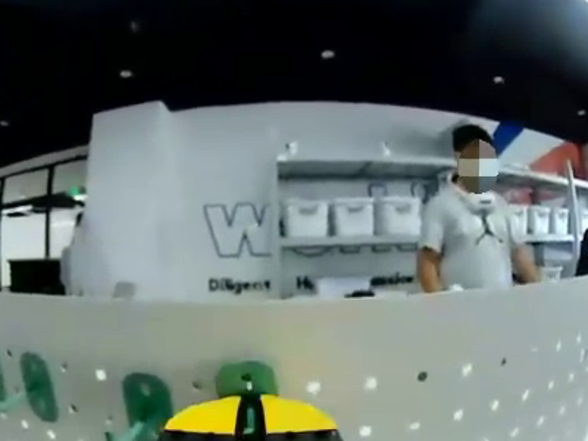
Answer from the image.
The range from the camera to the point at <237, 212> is 103.3 inches.
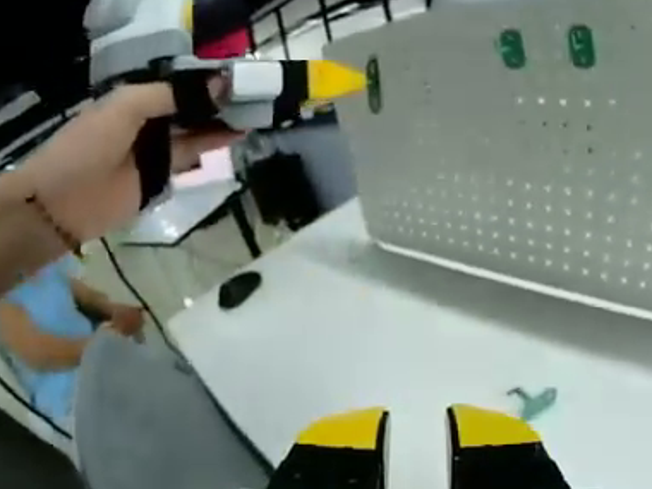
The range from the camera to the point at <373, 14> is 143.3 inches.
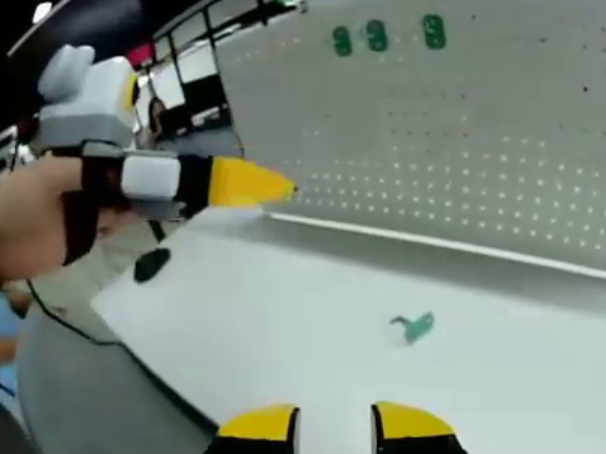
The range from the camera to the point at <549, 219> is 13.1 inches.
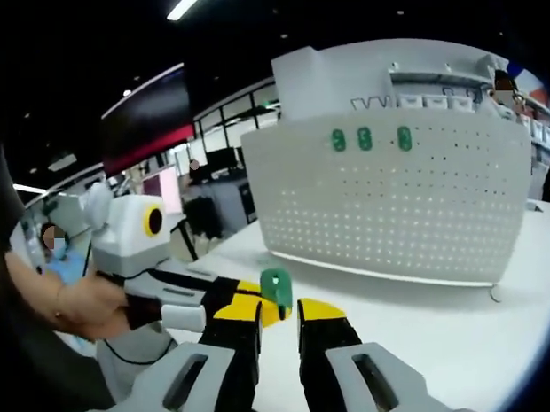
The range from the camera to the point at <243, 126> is 162.0 inches.
